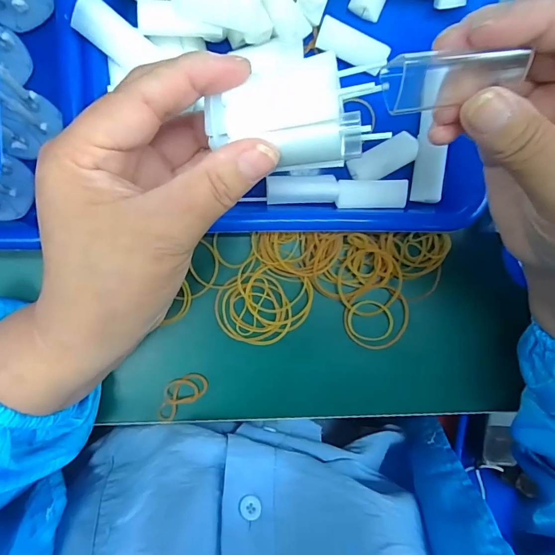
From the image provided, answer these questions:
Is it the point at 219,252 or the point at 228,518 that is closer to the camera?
the point at 228,518

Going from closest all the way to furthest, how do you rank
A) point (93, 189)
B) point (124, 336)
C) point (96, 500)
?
point (93, 189), point (124, 336), point (96, 500)

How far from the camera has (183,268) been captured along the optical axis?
16.5 centimetres

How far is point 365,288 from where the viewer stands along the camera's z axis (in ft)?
0.902

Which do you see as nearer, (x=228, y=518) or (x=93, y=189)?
(x=93, y=189)

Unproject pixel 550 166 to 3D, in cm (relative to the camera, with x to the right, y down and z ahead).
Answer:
(10.5, -4.2, 15.1)

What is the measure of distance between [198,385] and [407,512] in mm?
149

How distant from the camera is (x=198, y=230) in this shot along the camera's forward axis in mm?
160

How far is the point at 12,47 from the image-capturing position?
226 mm

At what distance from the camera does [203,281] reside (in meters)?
0.262

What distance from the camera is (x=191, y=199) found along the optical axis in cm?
15.4

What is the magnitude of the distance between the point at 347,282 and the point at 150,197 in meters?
0.159

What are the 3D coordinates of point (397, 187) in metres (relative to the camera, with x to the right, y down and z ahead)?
(0.077, -0.058, 0.254)

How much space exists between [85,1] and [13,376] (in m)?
0.187

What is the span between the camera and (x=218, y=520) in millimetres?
211

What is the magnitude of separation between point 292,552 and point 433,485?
0.367 feet

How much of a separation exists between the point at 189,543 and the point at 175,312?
129 millimetres

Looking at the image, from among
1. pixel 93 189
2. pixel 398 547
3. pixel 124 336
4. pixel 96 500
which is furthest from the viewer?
pixel 96 500

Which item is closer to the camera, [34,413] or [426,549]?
[34,413]

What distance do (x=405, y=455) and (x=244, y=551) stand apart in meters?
0.184

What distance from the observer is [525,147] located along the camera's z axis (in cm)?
15.2

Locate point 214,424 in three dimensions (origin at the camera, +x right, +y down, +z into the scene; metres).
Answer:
(-0.046, 0.108, 0.288)

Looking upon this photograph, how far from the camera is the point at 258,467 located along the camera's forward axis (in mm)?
241
